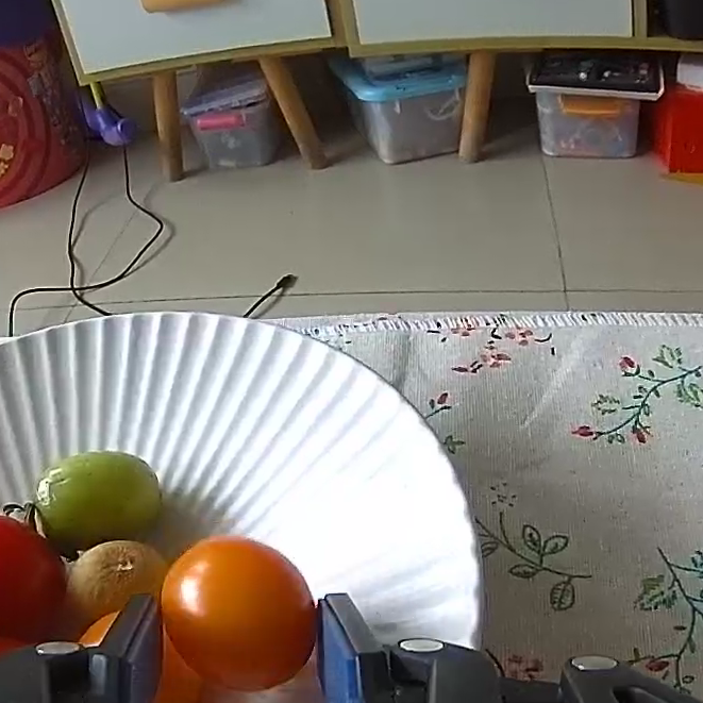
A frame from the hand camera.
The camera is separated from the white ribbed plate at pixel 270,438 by 21.6 cm.
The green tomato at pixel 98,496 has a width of 3.3 cm.
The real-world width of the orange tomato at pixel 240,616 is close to 2.9 cm.
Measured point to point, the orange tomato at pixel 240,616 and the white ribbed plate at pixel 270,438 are 9.0 cm apart.
